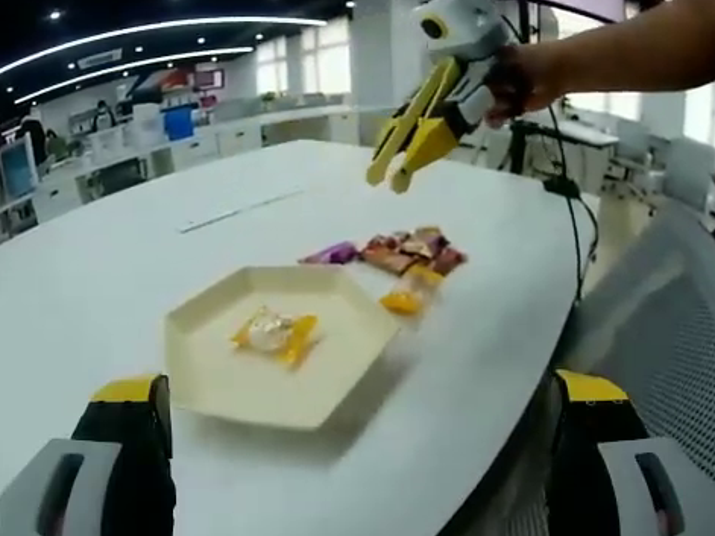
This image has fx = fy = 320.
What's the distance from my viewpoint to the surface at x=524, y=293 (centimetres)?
34.7
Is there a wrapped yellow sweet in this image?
Yep
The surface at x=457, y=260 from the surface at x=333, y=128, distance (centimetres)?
307.0
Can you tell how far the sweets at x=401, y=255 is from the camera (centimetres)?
39.9
